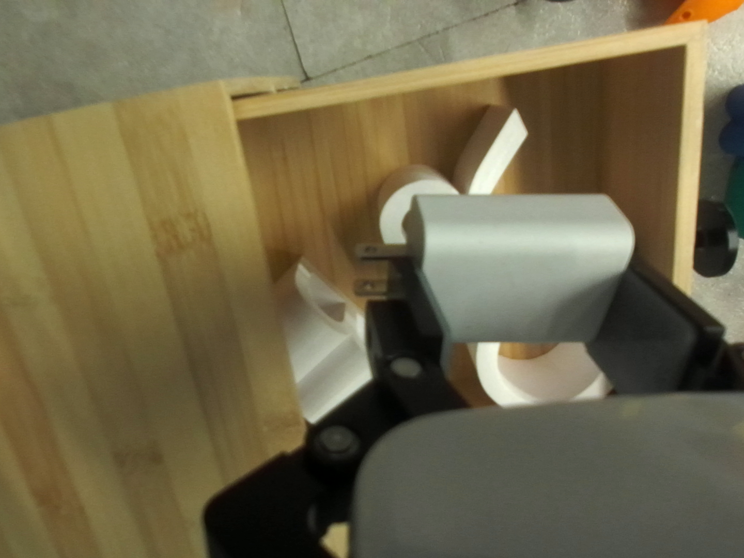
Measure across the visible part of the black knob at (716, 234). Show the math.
Real span: about 2.9 cm
Opposite edges: (713, 276), (720, 202)
Apparent span = sqrt((720 - 713)^2 + (276 - 202)^2) = 74 px
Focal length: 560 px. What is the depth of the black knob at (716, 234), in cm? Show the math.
Depth = focal length * real span / apparent span = 560 * 2.9 / 74 = 21.9 cm
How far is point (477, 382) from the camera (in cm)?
26.5
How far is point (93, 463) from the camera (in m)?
0.23
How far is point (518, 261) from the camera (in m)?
0.14
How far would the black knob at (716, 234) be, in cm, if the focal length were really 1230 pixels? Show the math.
Depth = focal length * real span / apparent span = 1230 * 2.9 / 74 = 48.2 cm
